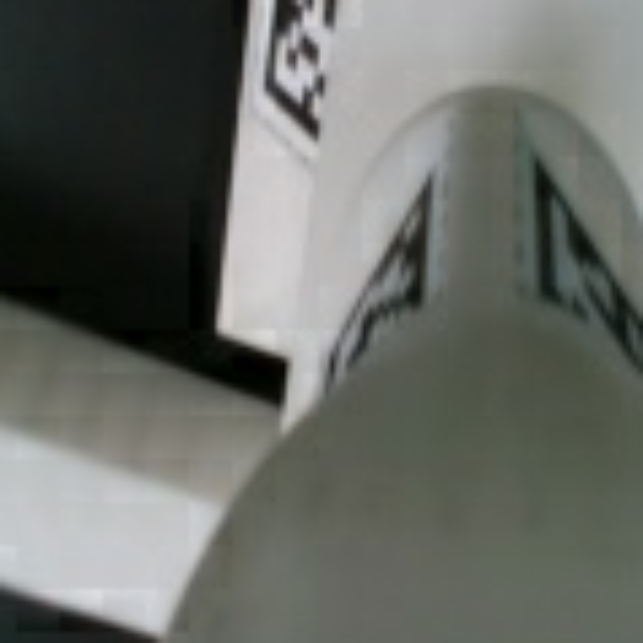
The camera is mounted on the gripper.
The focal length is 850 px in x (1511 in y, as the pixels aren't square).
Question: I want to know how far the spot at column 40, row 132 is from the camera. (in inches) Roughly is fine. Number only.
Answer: 8

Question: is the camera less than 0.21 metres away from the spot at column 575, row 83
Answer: Yes.

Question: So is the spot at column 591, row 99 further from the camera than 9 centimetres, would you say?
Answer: Yes.

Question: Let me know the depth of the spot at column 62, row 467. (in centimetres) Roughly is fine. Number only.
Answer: 18

